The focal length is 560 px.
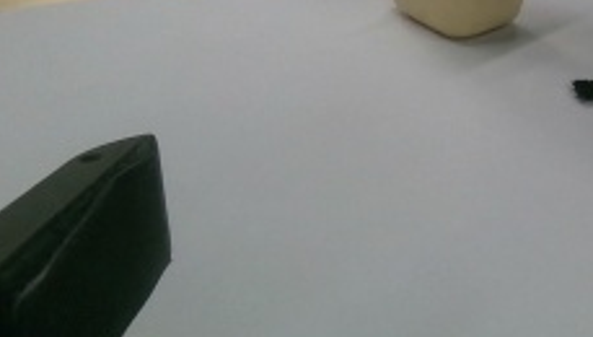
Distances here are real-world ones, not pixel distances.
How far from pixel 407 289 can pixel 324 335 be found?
39mm

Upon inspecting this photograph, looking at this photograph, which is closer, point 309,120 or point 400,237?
point 400,237

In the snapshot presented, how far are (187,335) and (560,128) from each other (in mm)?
230

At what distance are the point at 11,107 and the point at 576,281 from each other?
0.960 ft

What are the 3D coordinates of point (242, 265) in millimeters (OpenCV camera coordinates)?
(-20, 38, 234)

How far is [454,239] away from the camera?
0.795 feet

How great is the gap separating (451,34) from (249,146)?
186 mm

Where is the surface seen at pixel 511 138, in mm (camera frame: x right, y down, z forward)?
(121, -16, 302)

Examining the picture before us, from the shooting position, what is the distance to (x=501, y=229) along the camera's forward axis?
0.248 meters

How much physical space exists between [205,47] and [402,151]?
161mm

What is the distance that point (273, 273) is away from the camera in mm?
230

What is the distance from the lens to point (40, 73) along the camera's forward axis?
13.71 inches

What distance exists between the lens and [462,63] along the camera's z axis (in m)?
0.369

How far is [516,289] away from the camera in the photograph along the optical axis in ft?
0.726

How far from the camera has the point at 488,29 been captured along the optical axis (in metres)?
0.398

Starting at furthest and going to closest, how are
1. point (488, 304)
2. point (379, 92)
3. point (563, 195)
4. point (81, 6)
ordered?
point (81, 6), point (379, 92), point (563, 195), point (488, 304)

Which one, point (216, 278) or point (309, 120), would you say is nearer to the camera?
point (216, 278)

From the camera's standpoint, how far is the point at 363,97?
33.4 centimetres

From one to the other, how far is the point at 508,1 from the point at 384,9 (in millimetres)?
98

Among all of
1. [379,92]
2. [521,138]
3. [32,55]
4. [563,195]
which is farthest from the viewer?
[32,55]

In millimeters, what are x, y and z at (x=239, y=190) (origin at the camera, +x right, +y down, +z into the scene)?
(-25, 10, 268)

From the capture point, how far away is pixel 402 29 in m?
0.408
